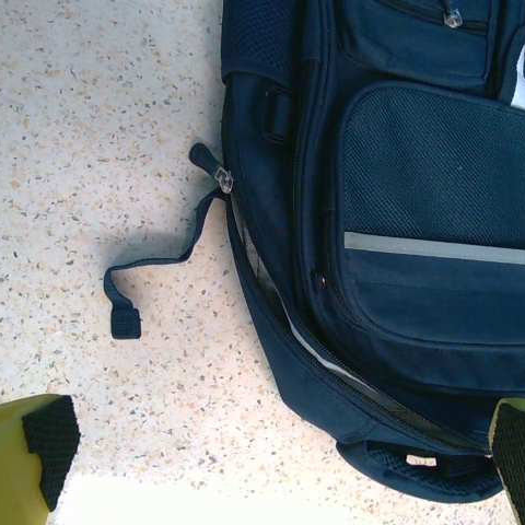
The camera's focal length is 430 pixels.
### Would the fingertips end up short of the bag at (419, 177) if the gripper moved forward exactly 27 cm?
No

### Which horizontal direction in the frame leads the bag at (419, 177) to the strap at (125, 316)?
Left

### Would advancing the gripper 30 cm along its pointing direction carry the fingertips beyond the point level with the strap at (125, 316)?
Yes

### Judging by the image, which way, down or up, should the bag at (419, 177) go to reach the strap at (125, 316)?
Down

